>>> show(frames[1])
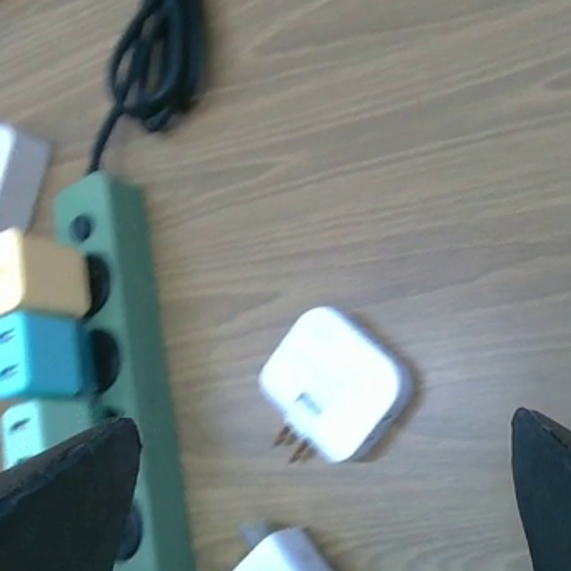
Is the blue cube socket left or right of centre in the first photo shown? left
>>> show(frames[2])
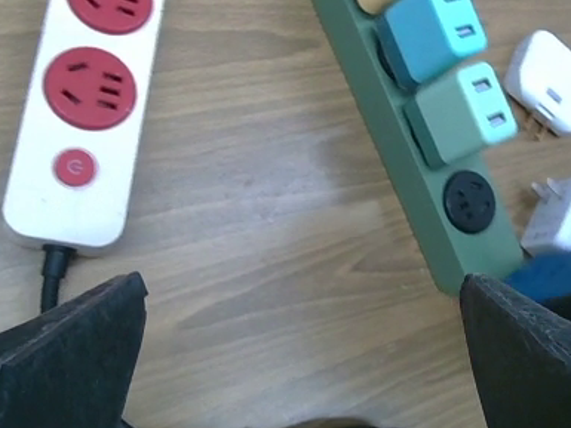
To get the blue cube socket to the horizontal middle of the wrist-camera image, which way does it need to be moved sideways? left
